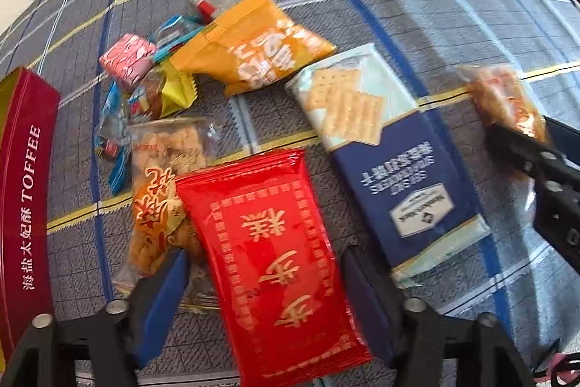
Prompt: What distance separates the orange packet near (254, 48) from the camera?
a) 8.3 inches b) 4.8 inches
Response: b) 4.8 inches

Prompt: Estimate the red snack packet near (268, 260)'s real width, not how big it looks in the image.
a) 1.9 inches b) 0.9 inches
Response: a) 1.9 inches

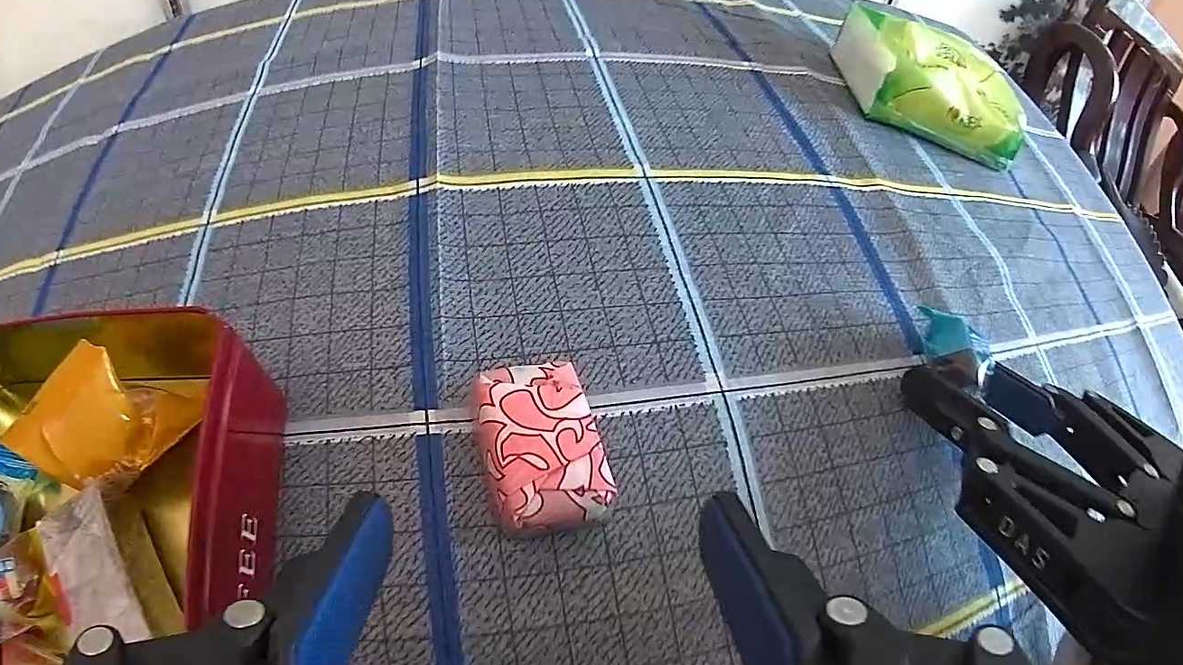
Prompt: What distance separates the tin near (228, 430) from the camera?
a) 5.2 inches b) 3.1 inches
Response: a) 5.2 inches

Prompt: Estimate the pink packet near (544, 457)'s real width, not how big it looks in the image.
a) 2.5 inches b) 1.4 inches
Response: b) 1.4 inches

